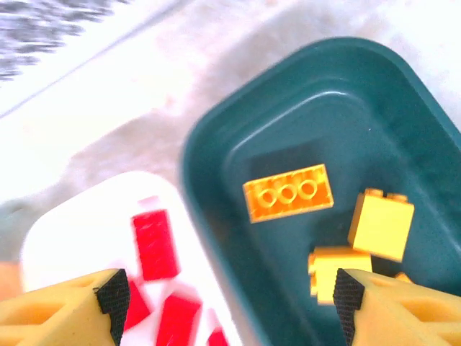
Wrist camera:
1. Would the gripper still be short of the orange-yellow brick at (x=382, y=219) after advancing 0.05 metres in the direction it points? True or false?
True
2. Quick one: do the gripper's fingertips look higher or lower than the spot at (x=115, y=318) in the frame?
In the frame, the gripper's fingertips appear higher than the spot at (x=115, y=318).
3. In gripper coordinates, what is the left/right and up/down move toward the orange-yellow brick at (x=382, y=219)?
Move the gripper 10.5 centimetres right and 4.0 centimetres down.
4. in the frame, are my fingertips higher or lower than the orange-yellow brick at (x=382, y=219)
In the frame, the fingertips appear lower than the orange-yellow brick at (x=382, y=219).
